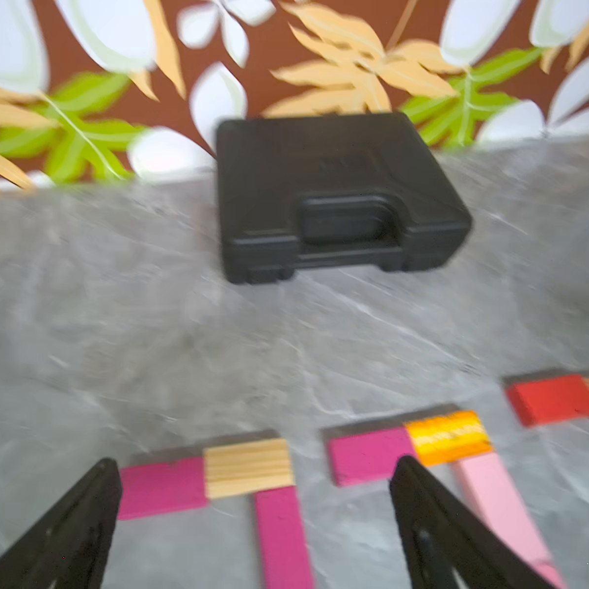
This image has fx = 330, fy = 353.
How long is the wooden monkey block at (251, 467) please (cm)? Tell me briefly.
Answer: My estimate is 6.0 cm.
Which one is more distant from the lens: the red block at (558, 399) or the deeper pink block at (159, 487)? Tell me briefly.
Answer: The red block is the more distant one.
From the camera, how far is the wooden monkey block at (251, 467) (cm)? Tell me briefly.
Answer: I'd say 23.1 cm.
